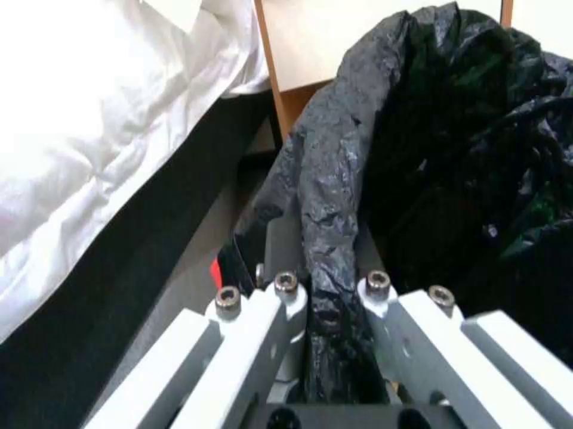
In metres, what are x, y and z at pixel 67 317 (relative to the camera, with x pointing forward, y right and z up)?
(0.257, -0.195, -0.069)

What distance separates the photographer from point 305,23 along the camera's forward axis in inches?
19.64

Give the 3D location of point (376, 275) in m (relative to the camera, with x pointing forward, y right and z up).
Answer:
(0.098, 0.031, -0.016)

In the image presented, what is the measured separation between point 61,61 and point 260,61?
42.7 cm

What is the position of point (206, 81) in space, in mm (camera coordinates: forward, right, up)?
(378, -104, 131)

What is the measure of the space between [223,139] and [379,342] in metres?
0.49

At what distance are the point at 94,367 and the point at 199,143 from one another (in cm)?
26.7

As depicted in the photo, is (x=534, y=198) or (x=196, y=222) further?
(x=196, y=222)

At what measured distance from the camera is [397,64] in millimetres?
135

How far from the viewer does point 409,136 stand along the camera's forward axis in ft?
0.56

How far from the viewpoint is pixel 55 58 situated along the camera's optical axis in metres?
0.20

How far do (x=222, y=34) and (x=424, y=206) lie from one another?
31.8 cm

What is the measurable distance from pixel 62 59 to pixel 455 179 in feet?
0.90

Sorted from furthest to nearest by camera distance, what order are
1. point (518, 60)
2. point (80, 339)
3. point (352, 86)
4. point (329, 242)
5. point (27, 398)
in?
1. point (80, 339)
2. point (27, 398)
3. point (518, 60)
4. point (352, 86)
5. point (329, 242)

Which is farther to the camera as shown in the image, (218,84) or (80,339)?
(218,84)

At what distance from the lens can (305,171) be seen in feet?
0.39

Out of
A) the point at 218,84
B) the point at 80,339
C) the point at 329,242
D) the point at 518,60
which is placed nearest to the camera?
the point at 329,242

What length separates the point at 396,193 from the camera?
0.622 feet

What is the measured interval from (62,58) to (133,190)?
0.12 metres

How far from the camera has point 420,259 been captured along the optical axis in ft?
0.68

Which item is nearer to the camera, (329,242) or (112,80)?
(329,242)

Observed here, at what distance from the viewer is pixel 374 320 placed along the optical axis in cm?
9.4

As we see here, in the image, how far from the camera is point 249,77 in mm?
592
